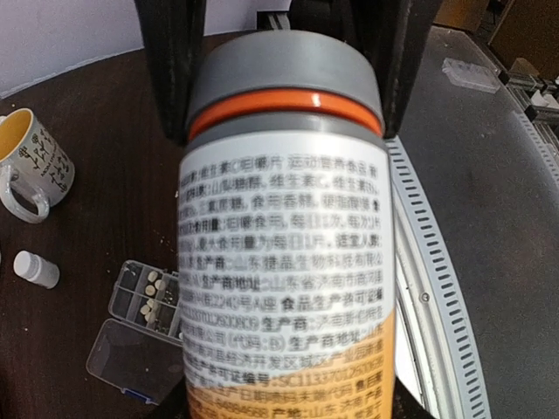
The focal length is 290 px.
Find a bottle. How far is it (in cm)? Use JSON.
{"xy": [286, 226], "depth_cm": 4.8}
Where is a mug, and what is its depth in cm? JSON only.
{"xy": [37, 170], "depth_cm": 26.3}
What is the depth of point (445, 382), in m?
0.259
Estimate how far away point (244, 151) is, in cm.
5.2
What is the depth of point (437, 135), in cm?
40.6
